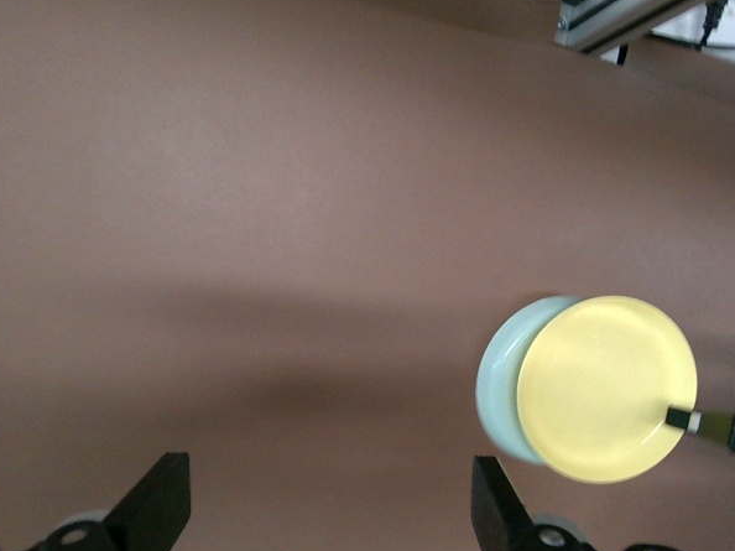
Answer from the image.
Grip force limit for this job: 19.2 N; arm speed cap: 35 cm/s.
Estimate how far from the lens the yellow plate at column 605, row 388 is. Use centimeters. Answer in JSON.
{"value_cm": 44.8}

depth check: the spot at column 723, row 301 beyond the green plate at column 501, row 383? Answer in JSON.
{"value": true}

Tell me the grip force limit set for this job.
The grip force limit is 19.2 N.

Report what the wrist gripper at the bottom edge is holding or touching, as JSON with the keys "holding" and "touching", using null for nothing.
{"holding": null, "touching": null}

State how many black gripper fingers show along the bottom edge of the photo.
There are two black gripper fingers.

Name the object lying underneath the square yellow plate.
The yellow plate is round; a pale blue-green plate is under it.

